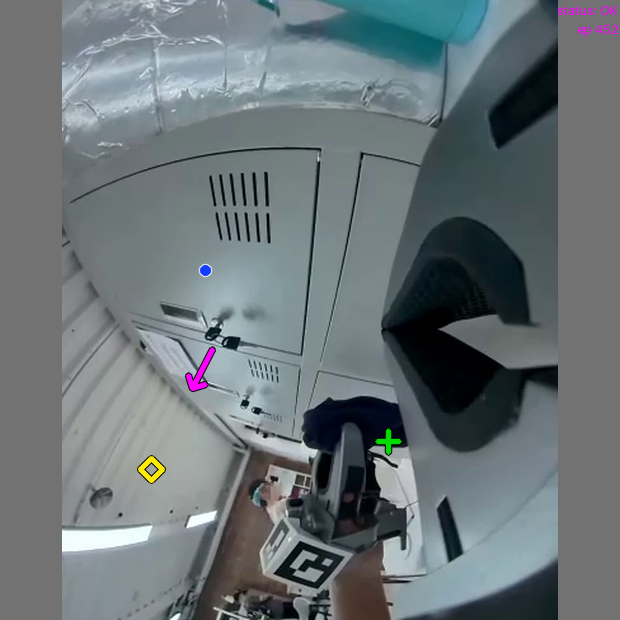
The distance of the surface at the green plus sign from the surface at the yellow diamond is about 2774 mm.
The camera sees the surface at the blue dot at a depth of 225 mm.
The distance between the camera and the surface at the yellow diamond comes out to 1344 mm.
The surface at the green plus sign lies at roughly 198 mm from the camera.
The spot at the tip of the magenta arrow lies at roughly 574 mm from the camera.
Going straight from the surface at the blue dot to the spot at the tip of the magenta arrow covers 558 mm.
